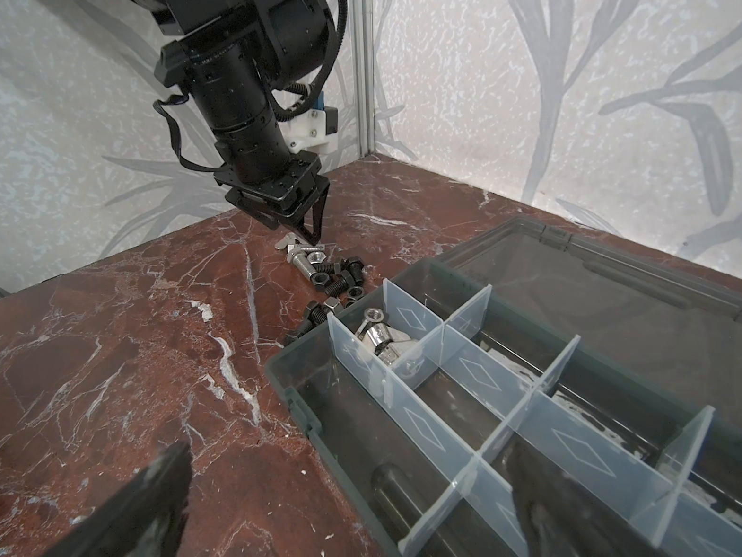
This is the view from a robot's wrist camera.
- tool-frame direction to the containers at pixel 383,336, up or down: down
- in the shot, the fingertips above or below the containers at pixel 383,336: below
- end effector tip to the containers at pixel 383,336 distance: 18.6 cm
